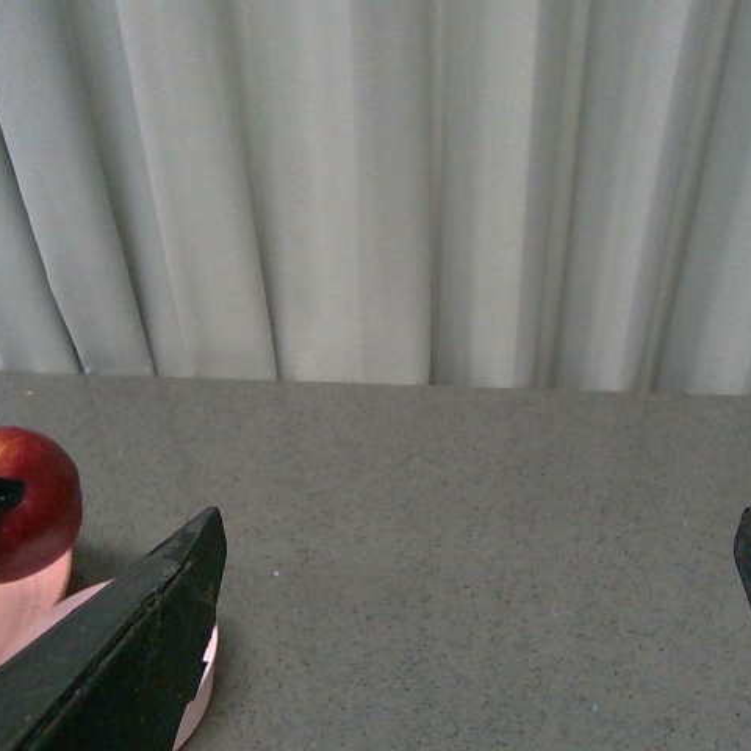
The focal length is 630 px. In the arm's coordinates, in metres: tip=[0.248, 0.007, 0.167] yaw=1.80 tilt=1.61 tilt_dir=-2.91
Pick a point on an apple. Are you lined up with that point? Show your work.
Apple: pixel (28, 535)
Where the gripper would land if lowered vertically: below the image
Error right in the image: about -0.187 m
Error up in the image: about 0.133 m
Image right, in the arm's axes = (cos(yaw), sin(yaw)) = (cos(1.80), sin(1.80)) = (-0.227, 0.974)
Image up, in the arm's axes = (-sin(yaw), cos(yaw)) = (-0.974, -0.227)
Move = error right * image right + error up * image up = -0.187 * (-0.227, 0.974) + 0.133 * (-0.974, -0.227) = (-0.087, -0.212) m
New position = tip + move = (0.248, 0.007) + (-0.087, -0.212) = (0.161, -0.205) m
Distance to move = sqrt((-0.087)^2 + (-0.212)^2) = 0.229 m
Lined up (within 0.02 m)? 0.229 >= 0.02, so no
